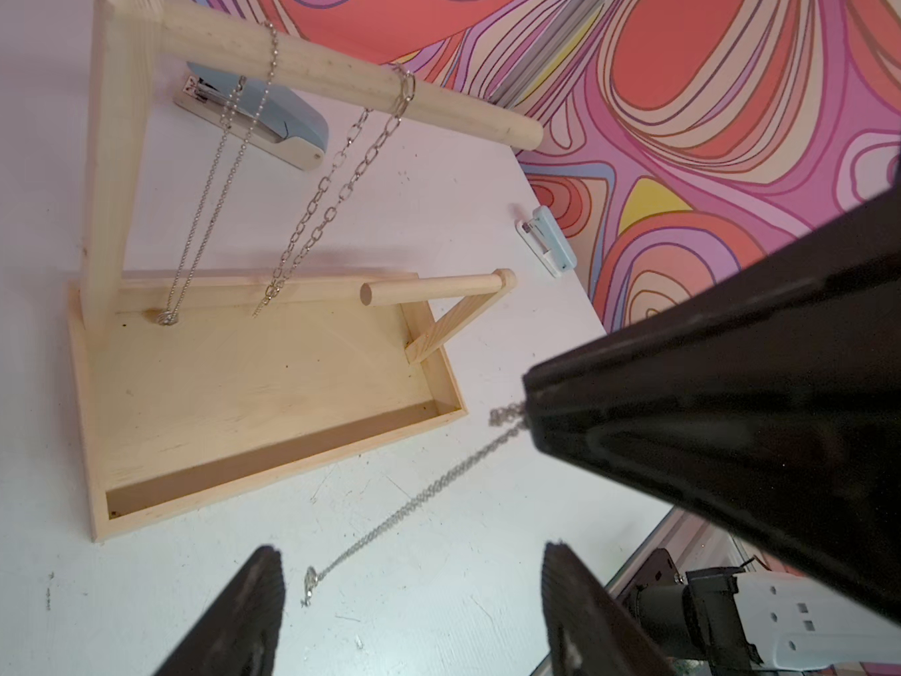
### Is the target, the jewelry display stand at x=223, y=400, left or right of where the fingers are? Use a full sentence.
To reach the jewelry display stand, the hand has to go left.

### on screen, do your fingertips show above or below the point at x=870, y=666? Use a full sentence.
The fingertips appear above the point at x=870, y=666 in the shot.

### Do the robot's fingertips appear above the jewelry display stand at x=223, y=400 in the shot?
No.

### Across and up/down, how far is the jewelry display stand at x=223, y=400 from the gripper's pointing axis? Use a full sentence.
Aligning the claw with the jewelry display stand at x=223, y=400 in the end effector's frame takes 14.4cm left and 12.2cm down.

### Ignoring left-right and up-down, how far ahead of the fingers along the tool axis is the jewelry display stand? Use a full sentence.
In the pointing direction, the distance still to close between the jaws and the jewelry display stand is 22.0cm.

